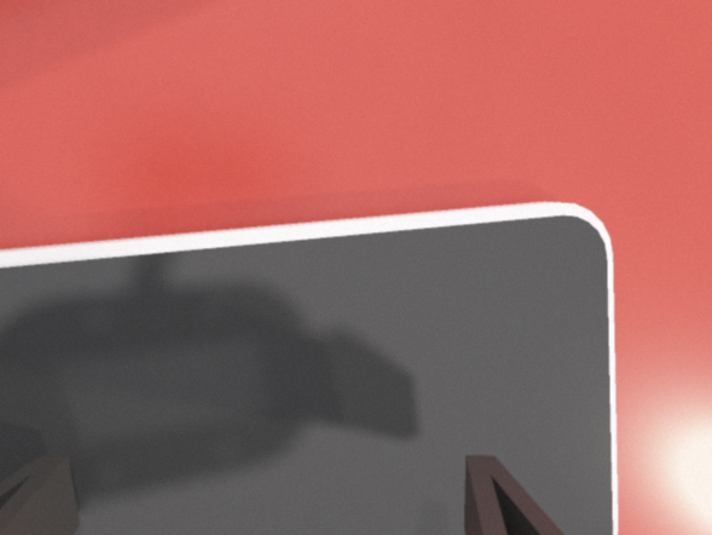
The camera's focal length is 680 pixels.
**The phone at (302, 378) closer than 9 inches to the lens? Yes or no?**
yes

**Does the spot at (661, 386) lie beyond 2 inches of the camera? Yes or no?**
yes

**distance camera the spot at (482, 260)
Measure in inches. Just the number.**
5

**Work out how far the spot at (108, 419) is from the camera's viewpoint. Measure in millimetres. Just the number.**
106

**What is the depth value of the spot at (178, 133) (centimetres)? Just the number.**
11

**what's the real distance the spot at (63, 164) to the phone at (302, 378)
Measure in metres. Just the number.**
0.05

